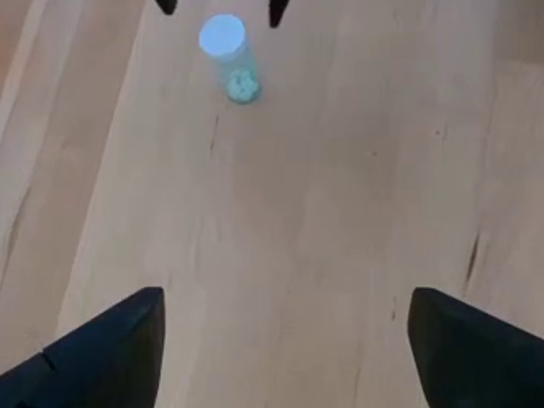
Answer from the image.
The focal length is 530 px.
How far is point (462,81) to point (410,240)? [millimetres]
104 mm

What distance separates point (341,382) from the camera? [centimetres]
29.3 cm

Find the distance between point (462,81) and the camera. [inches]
13.1 in

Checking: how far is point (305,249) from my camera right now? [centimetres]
31.7 cm

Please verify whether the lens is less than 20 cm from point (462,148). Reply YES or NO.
NO

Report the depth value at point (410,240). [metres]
0.310 m

